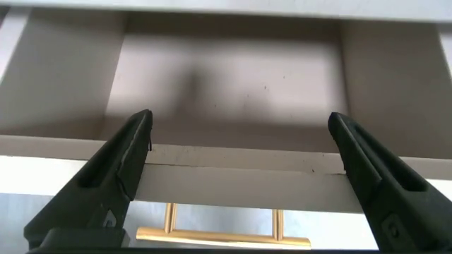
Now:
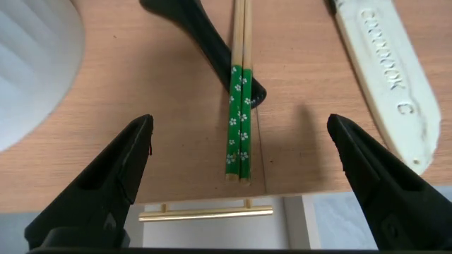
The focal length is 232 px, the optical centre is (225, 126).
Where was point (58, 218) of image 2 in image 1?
on the gripper
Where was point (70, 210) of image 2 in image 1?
on the gripper
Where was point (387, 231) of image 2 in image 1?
on the gripper
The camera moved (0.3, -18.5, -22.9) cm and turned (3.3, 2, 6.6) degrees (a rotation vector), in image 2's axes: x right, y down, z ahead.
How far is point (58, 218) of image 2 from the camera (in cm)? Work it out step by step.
Same point in image 1: it moves with the camera, so can't triangulate
Depth by eye ≈ 6.5 cm
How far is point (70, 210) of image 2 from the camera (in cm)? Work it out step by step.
Same point in image 1: it moves with the camera, so can't triangulate
Depth by eye ≈ 6.7 cm
